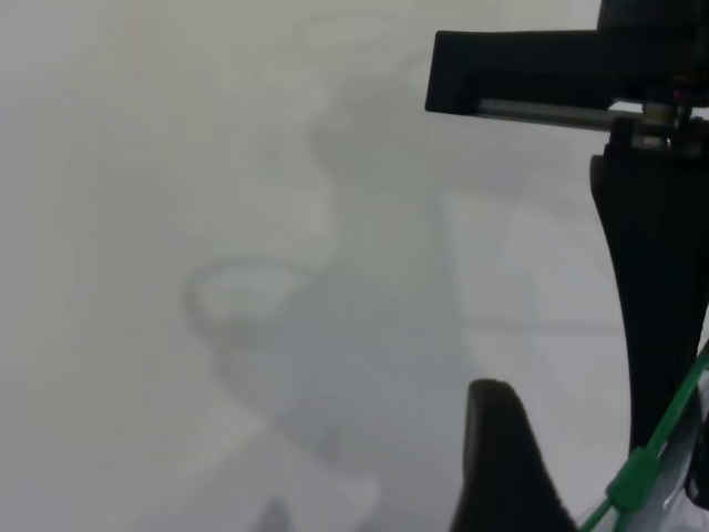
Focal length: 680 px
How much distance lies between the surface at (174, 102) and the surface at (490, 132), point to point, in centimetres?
~18.6 cm.

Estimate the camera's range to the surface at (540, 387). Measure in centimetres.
~34.5 cm.

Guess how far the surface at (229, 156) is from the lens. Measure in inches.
~14.5 in.

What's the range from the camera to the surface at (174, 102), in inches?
~14.8 in.

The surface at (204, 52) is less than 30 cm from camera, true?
No.

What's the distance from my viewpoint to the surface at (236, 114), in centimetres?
~38.2 cm.

